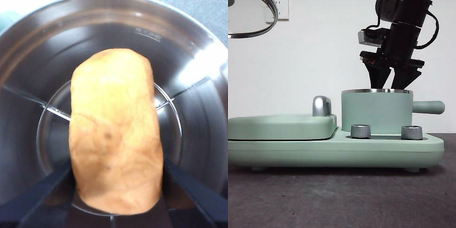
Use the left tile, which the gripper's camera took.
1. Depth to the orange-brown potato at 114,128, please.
approximately 9.5 centimeters
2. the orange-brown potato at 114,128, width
approximately 4.3 centimeters
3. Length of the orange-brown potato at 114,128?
approximately 8.0 centimeters
